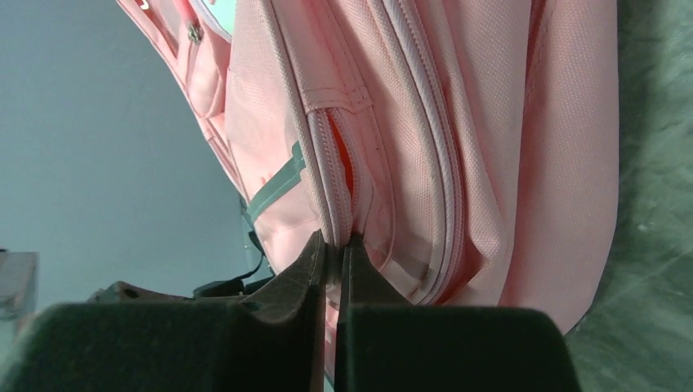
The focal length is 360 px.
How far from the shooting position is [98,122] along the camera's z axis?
52.5 cm

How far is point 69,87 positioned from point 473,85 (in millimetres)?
593

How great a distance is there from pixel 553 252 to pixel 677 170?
4.5cm

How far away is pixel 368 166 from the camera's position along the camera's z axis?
0.12m

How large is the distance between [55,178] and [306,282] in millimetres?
614

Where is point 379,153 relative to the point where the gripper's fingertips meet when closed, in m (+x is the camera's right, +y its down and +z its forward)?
(0.015, -0.033, -0.025)

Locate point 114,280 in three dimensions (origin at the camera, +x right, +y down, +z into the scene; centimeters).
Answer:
(-42.3, 15.3, 62.4)

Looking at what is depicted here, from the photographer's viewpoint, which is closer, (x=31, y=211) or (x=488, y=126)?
(x=488, y=126)

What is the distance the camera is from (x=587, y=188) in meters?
0.12

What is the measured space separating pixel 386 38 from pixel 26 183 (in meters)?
0.63

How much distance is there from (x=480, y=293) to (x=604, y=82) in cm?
7.9

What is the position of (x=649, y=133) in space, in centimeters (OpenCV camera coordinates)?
(9.7, -2.0, 11.4)

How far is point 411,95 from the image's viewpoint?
0.11m

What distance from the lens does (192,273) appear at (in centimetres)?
70.2

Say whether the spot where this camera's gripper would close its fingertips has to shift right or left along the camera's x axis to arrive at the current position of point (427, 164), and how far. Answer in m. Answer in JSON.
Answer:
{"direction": "right", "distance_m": 0.029}

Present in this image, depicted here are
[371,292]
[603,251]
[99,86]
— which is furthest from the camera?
[99,86]

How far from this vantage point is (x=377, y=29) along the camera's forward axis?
10.8 centimetres

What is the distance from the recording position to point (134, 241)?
61.8cm

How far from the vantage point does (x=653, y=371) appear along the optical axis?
0.417ft

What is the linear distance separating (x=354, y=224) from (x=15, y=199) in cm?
62.0

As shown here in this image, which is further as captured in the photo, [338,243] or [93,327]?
[338,243]

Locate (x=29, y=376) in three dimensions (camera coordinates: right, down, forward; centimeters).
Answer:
(-2.7, 1.5, 2.9)

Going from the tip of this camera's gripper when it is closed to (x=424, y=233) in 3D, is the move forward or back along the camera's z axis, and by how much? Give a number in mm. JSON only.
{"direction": "back", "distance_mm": 24}

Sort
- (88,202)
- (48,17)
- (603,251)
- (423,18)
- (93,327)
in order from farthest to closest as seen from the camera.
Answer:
(88,202) > (48,17) > (603,251) > (423,18) > (93,327)

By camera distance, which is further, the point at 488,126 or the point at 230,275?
the point at 230,275

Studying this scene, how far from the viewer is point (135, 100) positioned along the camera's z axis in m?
0.54

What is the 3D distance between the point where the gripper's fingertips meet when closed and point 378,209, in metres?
0.03
